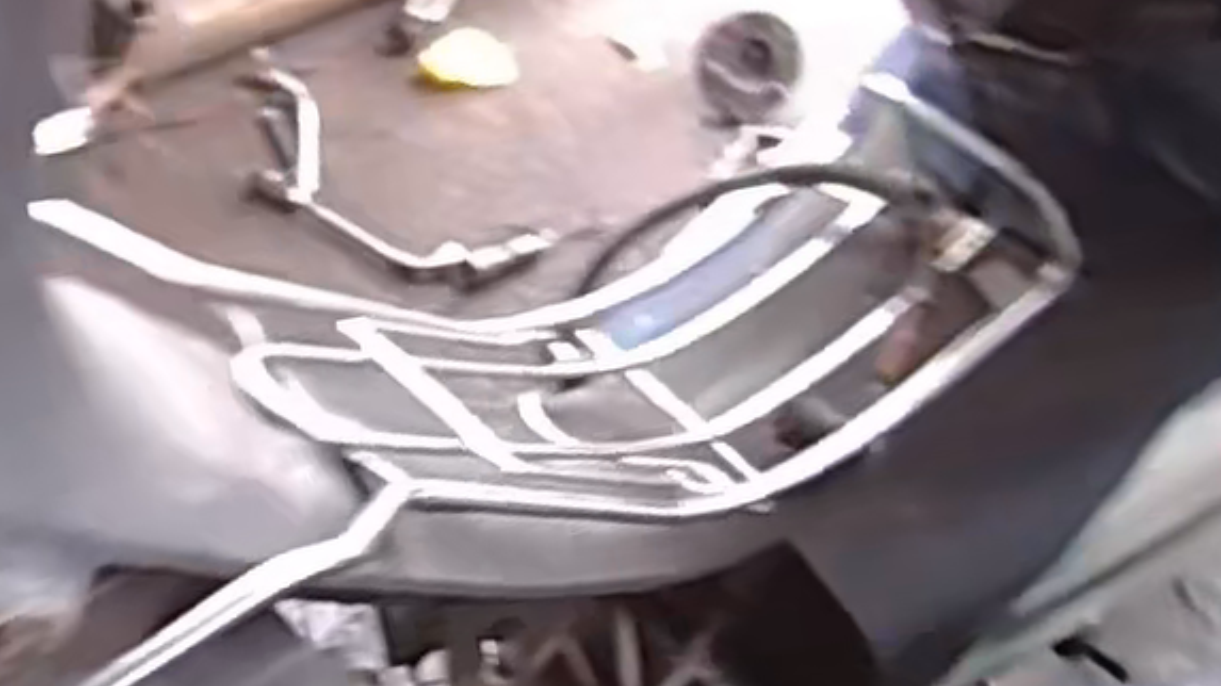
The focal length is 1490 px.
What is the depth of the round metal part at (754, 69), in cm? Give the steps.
Opposite edges: (750, 10), (749, 125)
Real size ≈ 12.1 cm
Apparent size = √((750 − 749)² + (125 − 10)²) = 115 px
Depth = focal length × real size / apparent size = 1490 × 12.1 / 115 = 156.8 cm
